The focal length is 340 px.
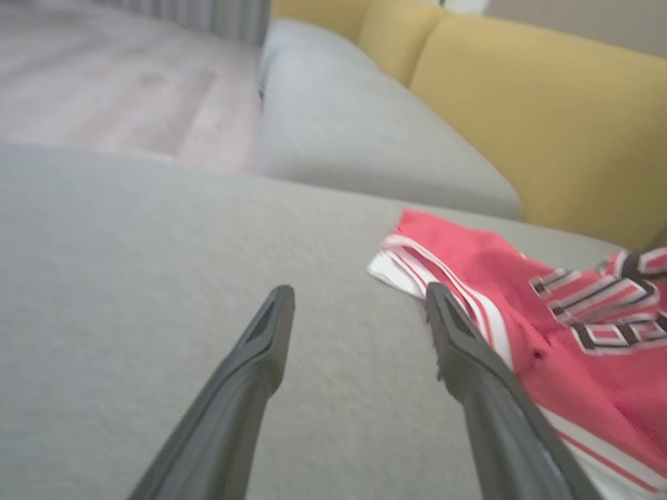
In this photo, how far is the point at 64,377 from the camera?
17.2 cm

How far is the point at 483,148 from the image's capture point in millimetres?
977

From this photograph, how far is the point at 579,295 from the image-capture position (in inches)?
8.02

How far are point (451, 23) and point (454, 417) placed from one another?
1561 millimetres

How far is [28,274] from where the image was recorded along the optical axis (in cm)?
21.7

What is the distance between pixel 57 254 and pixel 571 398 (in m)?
0.34

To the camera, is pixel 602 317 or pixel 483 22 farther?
pixel 483 22

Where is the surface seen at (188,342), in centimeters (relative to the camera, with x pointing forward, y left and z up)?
(20.3, 8.5, -5.4)

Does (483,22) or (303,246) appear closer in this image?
(303,246)

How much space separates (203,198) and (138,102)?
1425 mm

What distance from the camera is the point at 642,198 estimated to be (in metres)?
0.65

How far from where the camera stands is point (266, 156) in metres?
0.70

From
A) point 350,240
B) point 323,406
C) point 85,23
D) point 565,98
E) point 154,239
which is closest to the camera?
point 323,406

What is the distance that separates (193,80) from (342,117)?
1523 millimetres

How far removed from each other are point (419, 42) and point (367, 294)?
1625mm

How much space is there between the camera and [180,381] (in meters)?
0.18

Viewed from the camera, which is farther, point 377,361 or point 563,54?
point 563,54

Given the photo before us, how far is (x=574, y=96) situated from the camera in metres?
0.71

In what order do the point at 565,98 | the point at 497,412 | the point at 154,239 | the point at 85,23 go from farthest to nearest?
1. the point at 85,23
2. the point at 565,98
3. the point at 154,239
4. the point at 497,412

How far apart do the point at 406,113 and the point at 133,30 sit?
8.252ft

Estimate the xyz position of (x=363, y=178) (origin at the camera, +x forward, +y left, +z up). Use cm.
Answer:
(62.6, -5.6, 13.1)

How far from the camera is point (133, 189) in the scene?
0.32 meters

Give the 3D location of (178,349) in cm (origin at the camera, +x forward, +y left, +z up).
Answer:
(19.8, 8.8, -5.7)
